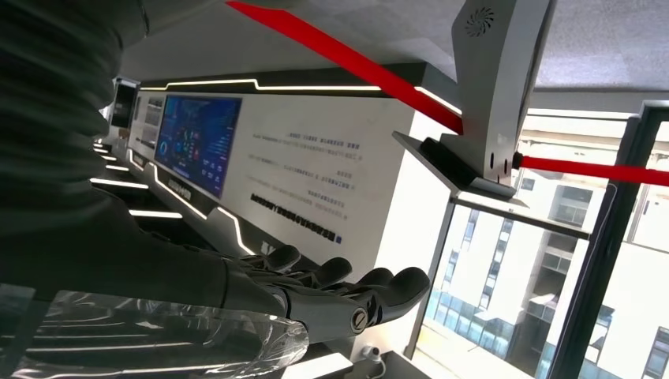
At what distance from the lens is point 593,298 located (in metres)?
2.749

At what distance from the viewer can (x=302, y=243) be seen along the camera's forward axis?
367.3 centimetres
